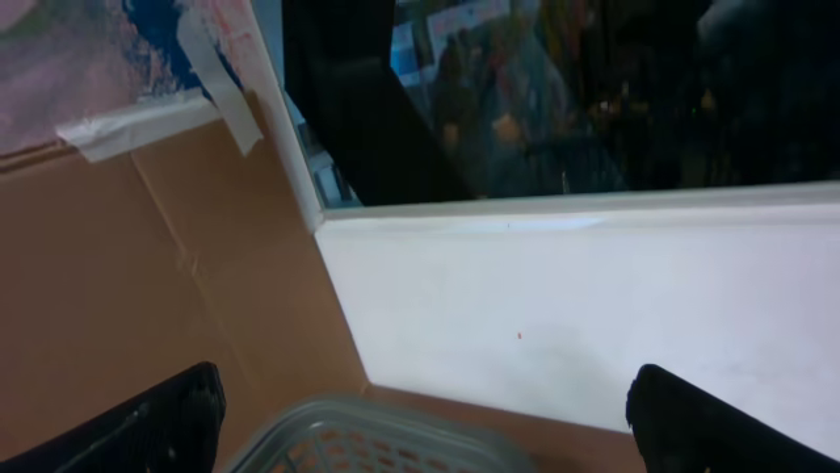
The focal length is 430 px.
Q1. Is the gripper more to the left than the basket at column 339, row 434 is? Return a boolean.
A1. false

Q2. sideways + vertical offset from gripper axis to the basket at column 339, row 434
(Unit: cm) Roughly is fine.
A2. left by 9 cm and down by 33 cm

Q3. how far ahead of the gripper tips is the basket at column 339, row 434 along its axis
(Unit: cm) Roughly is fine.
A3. 25 cm

